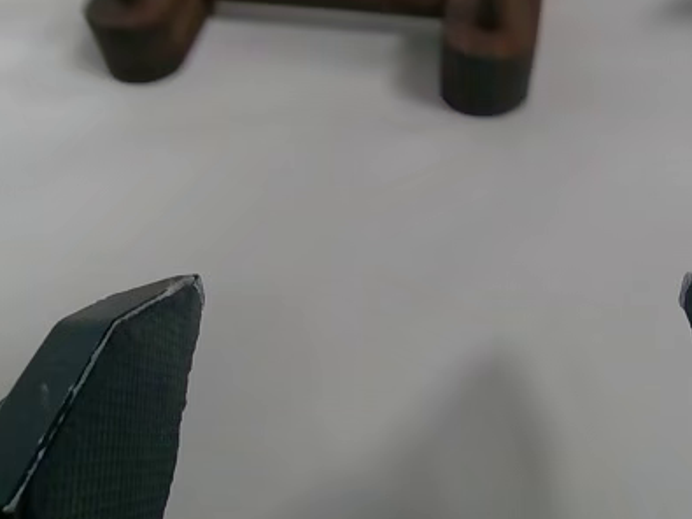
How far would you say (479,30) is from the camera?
0.169 meters

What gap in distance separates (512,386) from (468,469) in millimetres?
19

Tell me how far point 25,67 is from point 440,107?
0.126m

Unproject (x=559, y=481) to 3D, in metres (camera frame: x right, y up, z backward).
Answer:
(0.038, -0.040, -0.123)

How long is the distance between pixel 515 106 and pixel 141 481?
137 mm

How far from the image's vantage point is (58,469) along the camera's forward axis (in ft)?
0.210

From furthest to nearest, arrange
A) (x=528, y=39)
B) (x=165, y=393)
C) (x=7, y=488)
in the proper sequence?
1. (x=528, y=39)
2. (x=165, y=393)
3. (x=7, y=488)

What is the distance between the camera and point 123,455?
0.076 meters

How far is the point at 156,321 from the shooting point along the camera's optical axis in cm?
8.8

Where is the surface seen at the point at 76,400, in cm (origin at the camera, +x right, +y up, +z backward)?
(-2.6, -1.3, -6.7)

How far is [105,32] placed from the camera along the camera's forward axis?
188 millimetres

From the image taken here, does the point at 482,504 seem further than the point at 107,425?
Yes

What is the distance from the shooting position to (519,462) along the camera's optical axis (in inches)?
4.98

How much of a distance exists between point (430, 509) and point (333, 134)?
0.099 m

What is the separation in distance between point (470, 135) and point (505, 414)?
0.077m

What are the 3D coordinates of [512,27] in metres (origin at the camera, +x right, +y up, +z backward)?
(0.041, 0.058, -0.169)

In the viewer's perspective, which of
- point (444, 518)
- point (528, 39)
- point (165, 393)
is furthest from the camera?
point (528, 39)

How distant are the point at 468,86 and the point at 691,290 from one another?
9.1 centimetres

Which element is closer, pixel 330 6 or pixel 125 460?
pixel 125 460

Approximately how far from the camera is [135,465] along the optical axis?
0.258 feet

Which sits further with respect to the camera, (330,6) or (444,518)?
(330,6)

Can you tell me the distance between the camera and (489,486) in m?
0.125

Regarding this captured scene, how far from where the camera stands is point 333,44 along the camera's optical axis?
0.205 m
